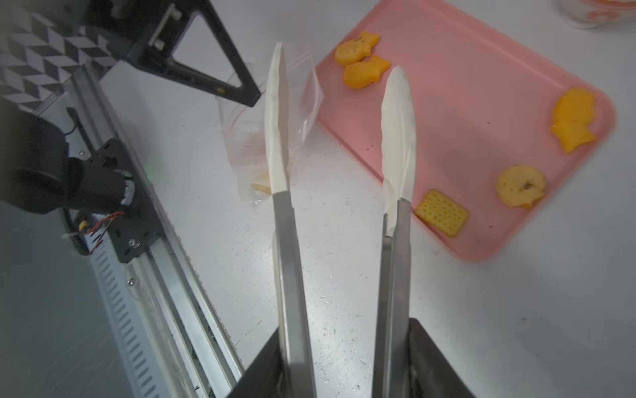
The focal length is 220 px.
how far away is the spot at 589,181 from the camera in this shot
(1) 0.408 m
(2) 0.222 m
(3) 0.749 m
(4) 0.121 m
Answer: 2
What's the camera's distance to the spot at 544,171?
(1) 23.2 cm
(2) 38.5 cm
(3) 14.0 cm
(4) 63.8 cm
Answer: 1
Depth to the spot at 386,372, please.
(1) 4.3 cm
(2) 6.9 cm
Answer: 2
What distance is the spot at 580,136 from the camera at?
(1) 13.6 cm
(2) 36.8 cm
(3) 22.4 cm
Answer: 3
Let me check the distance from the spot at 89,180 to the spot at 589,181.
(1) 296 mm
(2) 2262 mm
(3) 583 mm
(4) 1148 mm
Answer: 3
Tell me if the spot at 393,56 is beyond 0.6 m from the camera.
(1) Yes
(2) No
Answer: 2
